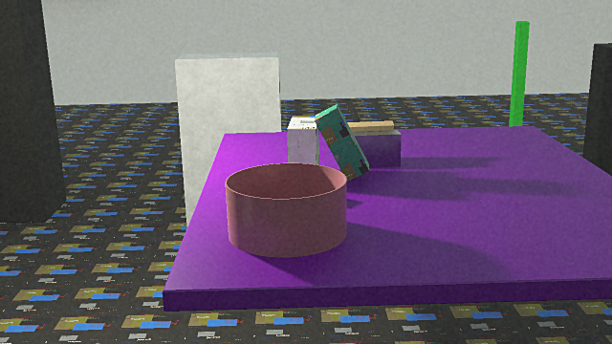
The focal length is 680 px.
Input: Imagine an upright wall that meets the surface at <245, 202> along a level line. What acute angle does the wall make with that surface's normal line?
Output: approx. 90 deg
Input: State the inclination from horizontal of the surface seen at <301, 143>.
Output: approx. 90 deg
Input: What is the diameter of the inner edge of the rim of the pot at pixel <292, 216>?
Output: approx. 0.174 metres
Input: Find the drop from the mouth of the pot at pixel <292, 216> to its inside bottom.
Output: approx. 0.082 metres
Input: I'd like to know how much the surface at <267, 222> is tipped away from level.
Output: approx. 90 deg
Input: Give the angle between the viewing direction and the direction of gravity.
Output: approx. 73 deg
